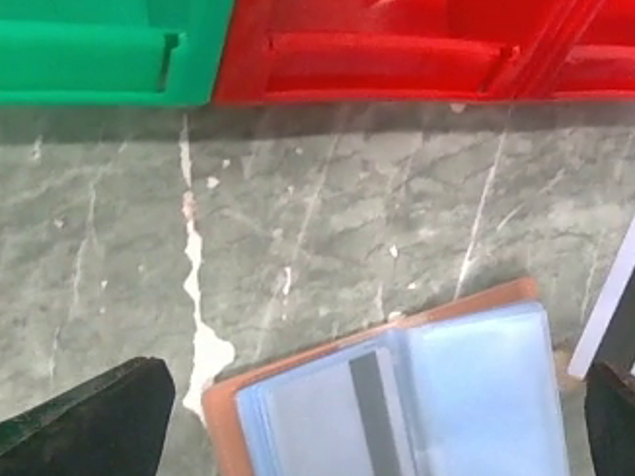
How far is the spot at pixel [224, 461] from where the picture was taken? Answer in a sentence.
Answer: From where the picture was taken, the spot at pixel [224, 461] is about 29.1 centimetres away.
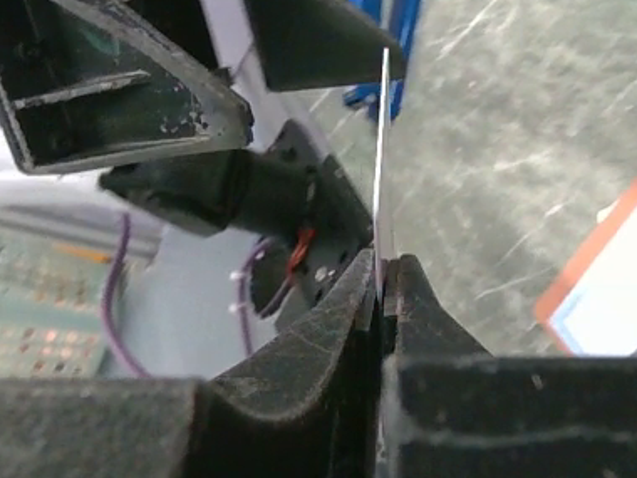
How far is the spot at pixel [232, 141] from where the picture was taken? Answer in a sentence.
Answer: From where the picture was taken, the spot at pixel [232, 141] is about 18.6 centimetres away.
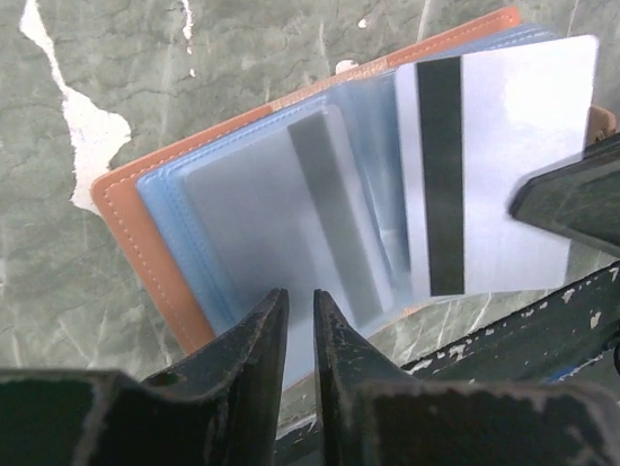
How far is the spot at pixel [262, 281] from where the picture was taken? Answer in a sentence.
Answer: From where the picture was taken, the spot at pixel [262, 281] is about 14.9 centimetres away.
